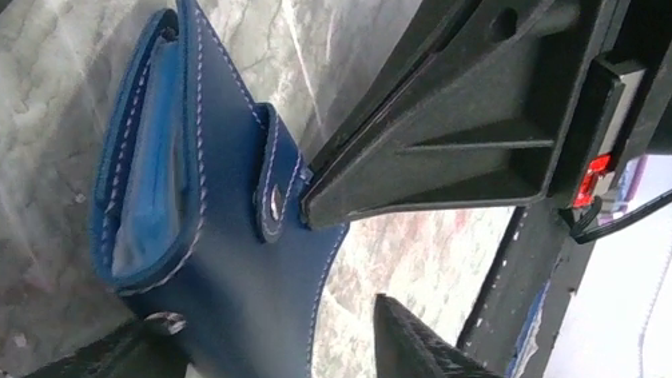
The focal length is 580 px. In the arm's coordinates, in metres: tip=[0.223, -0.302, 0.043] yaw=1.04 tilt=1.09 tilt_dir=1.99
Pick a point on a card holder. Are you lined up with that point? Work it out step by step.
Card holder: pixel (213, 258)
Going straight down, the gripper lands at: (267, 303)
Offset right in the image ≈ -0.025 m
Offset up in the image ≈ 0.015 m
Image right, in the arm's axes = (cos(yaw), sin(yaw)) = (cos(1.04), sin(1.04)) = (0.506, 0.862)
Image up, in the arm's axes = (-sin(yaw), cos(yaw)) = (-0.862, 0.506)
Move = offset right * image right + offset up * image up = -0.025 * (0.506, 0.862) + 0.015 * (-0.862, 0.506) = (-0.026, -0.014) m
Goal = tip + move = (0.223, -0.302) + (-0.026, -0.014) = (0.197, -0.316) m
Length of the move = sqrt((-0.026)^2 + (-0.014)^2) = 0.030 m
Lined up (within 0.02 m)? 0.030 >= 0.02, so no
